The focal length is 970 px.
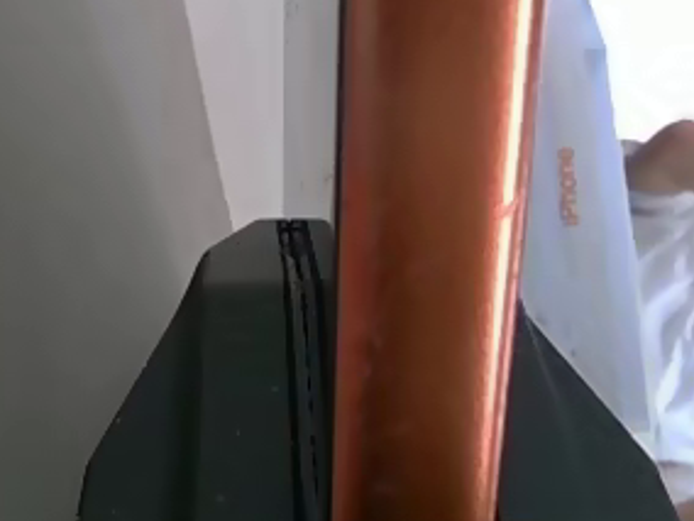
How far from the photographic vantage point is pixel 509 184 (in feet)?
0.19

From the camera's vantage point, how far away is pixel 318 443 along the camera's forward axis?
66 millimetres

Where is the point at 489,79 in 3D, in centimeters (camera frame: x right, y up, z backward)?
(0.8, 1.1, -5.6)

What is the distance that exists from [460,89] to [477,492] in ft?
0.08

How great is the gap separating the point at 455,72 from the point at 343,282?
0.046ft

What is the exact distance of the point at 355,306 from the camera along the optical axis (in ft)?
0.19

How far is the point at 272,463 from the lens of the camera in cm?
6.6

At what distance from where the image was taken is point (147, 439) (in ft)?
0.22

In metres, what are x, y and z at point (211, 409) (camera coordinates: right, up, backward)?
(-0.010, -0.010, -0.069)

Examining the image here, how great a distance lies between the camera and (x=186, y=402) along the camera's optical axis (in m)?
0.07

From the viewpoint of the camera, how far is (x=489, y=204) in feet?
0.19

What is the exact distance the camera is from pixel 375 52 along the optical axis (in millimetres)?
56

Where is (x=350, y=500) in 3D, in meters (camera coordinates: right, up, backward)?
(0.000, -0.014, -0.060)

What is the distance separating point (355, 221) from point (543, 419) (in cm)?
2.5

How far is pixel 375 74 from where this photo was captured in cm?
5.6

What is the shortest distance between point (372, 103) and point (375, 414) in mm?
18
